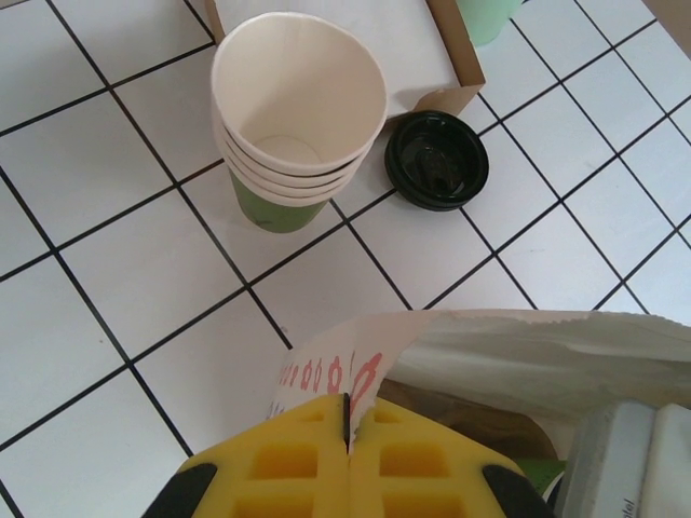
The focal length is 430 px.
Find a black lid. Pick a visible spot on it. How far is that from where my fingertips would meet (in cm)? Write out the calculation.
Where the fingertips would meet: pixel (349, 416), depth ≈ 9.4 cm
Black lid: pixel (435, 159), depth ≈ 38.1 cm
Forward = object depth − fingertip depth = 38.1 − 9.4 = 28.7 cm
Right of the fingertips ≈ 8.1 cm
Down from the fingertips ≈ -12.6 cm
Total distance = √(forward² + right² + down²) = √(28.7² + 8.1² + (-12.6)²) = 32.4 cm
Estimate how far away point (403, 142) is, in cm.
36.6
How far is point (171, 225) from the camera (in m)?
0.333
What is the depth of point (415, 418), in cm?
7.9
